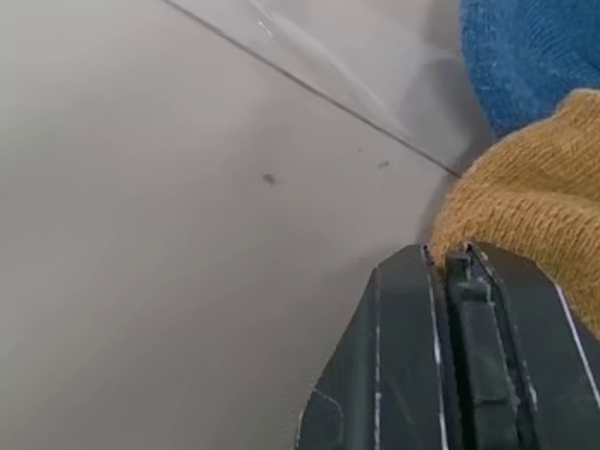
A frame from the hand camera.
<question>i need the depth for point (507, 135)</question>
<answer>About 106 mm.</answer>
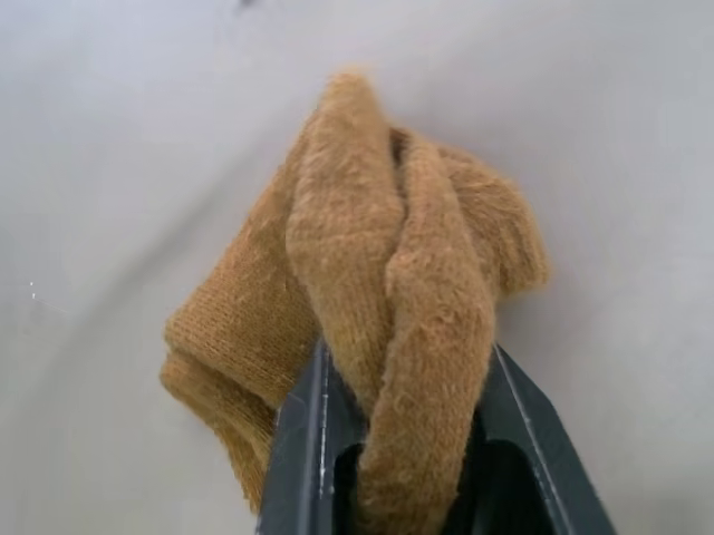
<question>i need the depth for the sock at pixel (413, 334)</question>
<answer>About 60 mm.</answer>
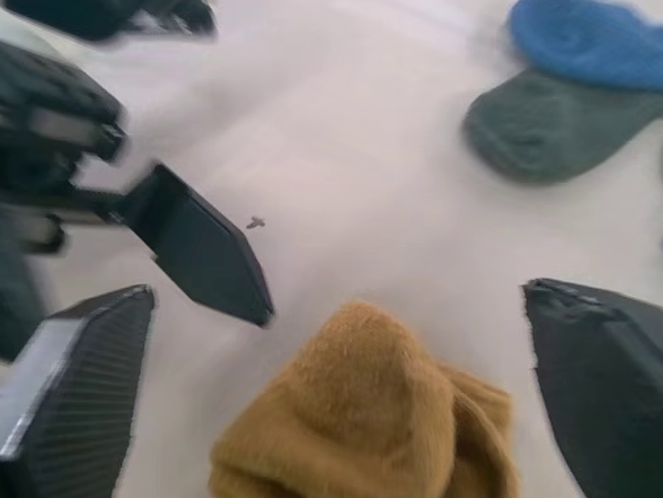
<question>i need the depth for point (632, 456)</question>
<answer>About 71 mm.</answer>
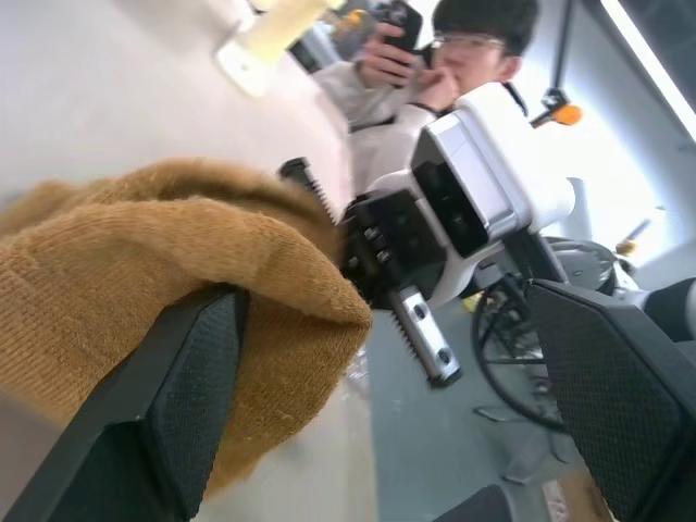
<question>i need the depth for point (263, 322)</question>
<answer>About 102 mm.</answer>
